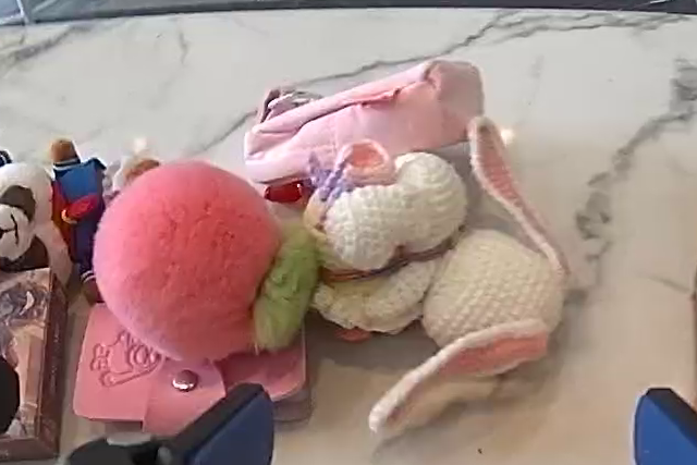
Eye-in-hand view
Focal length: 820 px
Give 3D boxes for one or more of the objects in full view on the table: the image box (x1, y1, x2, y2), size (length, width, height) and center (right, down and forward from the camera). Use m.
1. white crochet bunny: [309, 118, 566, 436], [0.097, 0.093, 0.080], [0.035, 0.017, 0.332] m

